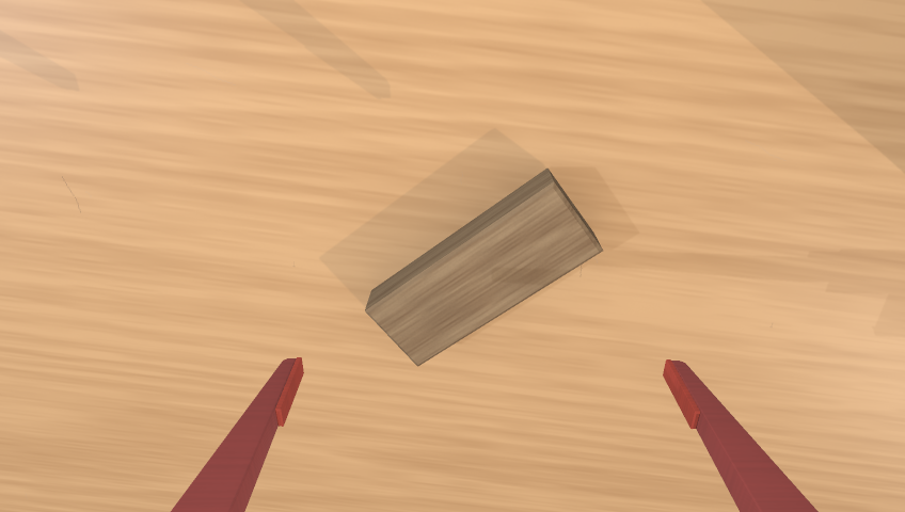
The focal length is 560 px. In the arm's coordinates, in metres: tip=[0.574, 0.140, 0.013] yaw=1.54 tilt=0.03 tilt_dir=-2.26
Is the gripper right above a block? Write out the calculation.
Block: at (483, 269)
Where the gripper would land: (479, 270)
Error right in the image ≈ 0.002 m
Error up in the image ≈ 0.000 m
Image right, in the arm's axes = (cos(yaw), sin(yaw)) = (cos(1.54), sin(1.54)) = (0.031, 1.000)
Image up, in the arm's axes = (-sin(yaw), cos(yaw)) = (-1.000, 0.031)
Move = error right × image right + error up × image up = 0.002 × (0.031, 1.000) + 0.000 × (-1.000, 0.031) = (0.000, 0.002) m
Goal = tip + move = (0.574, 0.140) + (0.000, 0.002) = (0.574, 0.142) m
Length of the move = √(0.000² + 0.002²) = 0.002 m
Lined up (within 0.02 m)? 0.002 < 0.02, so yes
